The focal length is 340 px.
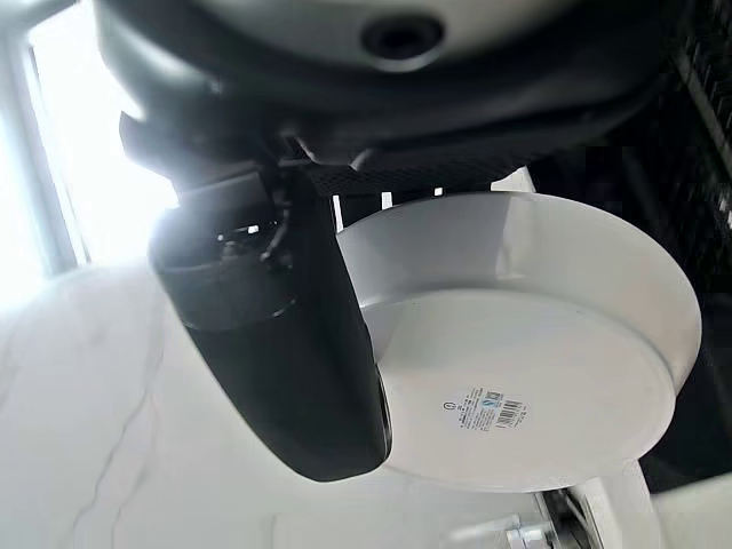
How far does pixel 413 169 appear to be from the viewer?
73 mm

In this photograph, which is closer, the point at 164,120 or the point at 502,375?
the point at 164,120

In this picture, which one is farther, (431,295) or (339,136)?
(431,295)

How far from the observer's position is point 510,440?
6.55 inches

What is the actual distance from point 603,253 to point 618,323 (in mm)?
24

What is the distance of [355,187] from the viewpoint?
0.08 m

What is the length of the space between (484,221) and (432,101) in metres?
0.07

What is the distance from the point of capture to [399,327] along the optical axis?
128 millimetres

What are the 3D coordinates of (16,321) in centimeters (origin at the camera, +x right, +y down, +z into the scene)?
(-95.2, 9.8, 92.8)

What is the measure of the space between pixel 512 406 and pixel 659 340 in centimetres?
6.0

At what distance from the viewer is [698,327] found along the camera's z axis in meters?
0.12

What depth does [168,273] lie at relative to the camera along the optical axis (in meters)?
0.06

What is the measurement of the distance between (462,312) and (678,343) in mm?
77

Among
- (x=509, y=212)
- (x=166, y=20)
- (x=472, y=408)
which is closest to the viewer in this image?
(x=166, y=20)

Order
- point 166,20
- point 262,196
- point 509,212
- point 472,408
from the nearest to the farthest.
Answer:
point 166,20 < point 262,196 < point 509,212 < point 472,408

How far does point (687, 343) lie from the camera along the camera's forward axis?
0.12m

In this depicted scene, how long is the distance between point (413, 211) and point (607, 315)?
2.92 inches

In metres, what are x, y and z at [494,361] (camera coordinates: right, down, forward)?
(0.051, 0.030, 0.136)

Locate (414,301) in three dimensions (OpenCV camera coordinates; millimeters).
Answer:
(17, 5, 118)

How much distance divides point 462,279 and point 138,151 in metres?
0.09

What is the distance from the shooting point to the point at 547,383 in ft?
0.45

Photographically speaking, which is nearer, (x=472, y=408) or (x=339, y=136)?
(x=339, y=136)

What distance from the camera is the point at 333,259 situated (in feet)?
0.24
